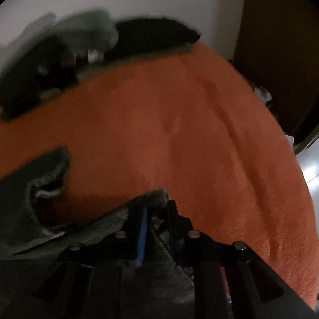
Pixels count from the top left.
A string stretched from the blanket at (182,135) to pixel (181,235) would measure 0.143 metres.
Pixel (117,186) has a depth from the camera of 0.165 metres.
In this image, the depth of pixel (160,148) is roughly 0.188 metres.
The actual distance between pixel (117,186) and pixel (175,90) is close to 0.181 metres.
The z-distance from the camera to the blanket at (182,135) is 0.198 metres.
